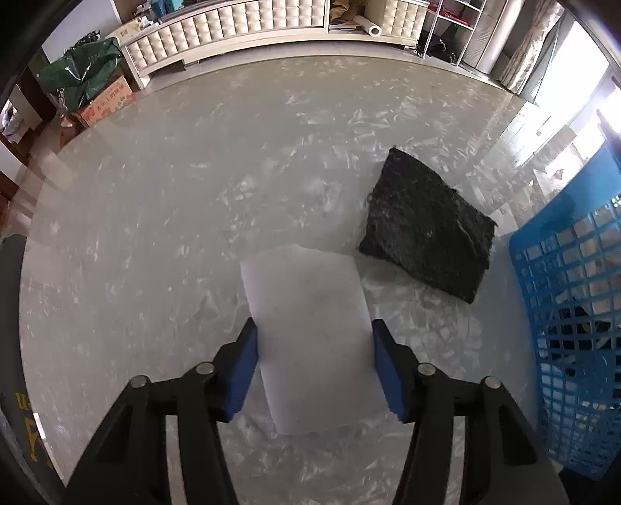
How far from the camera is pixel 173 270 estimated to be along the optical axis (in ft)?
0.41

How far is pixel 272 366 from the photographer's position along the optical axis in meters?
0.11

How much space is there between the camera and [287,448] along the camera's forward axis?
10.0 centimetres

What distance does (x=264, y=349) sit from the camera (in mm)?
109

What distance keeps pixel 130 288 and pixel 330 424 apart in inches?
5.70

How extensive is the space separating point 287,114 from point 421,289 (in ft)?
0.53

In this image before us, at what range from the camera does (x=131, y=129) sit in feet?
0.54

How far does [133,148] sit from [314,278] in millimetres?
204

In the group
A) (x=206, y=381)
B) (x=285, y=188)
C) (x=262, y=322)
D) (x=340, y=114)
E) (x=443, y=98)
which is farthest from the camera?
(x=443, y=98)

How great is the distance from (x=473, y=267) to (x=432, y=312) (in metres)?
0.04

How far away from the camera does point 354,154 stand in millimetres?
153

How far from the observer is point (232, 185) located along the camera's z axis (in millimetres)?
143

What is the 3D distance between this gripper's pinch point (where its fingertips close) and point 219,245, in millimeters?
69

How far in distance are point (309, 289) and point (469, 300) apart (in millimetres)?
98

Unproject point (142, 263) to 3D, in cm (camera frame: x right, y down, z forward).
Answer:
(-11.1, 0.2, 12.7)

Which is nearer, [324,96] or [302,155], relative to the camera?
[302,155]

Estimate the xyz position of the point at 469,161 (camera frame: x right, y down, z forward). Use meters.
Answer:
(0.135, -0.085, 0.160)

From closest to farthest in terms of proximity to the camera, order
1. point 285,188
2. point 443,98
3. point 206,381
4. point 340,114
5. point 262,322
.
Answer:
point 206,381 → point 262,322 → point 285,188 → point 340,114 → point 443,98

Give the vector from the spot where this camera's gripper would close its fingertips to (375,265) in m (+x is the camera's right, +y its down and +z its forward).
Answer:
(0.035, -0.032, 0.000)

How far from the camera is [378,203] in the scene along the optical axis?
5.23 inches

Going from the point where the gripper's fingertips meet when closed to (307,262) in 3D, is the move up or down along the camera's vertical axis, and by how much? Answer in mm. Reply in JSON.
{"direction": "up", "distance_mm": 34}

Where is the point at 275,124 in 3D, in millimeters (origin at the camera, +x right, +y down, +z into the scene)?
(-28, -103, 160)

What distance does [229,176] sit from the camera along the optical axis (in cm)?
14.5

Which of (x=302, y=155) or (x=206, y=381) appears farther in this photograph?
(x=302, y=155)

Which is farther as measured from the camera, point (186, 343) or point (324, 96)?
point (324, 96)

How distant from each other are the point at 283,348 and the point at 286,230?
6.5cm

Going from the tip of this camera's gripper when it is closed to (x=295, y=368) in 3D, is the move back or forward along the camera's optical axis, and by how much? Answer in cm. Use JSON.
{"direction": "back", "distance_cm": 2.5}
